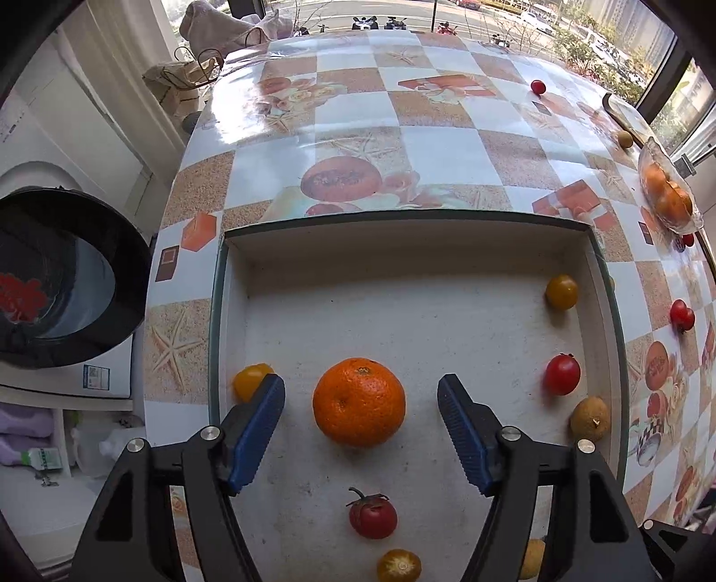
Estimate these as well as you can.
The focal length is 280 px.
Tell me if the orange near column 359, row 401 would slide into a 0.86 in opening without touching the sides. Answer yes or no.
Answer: no
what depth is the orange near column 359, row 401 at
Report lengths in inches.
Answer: 3.9 in
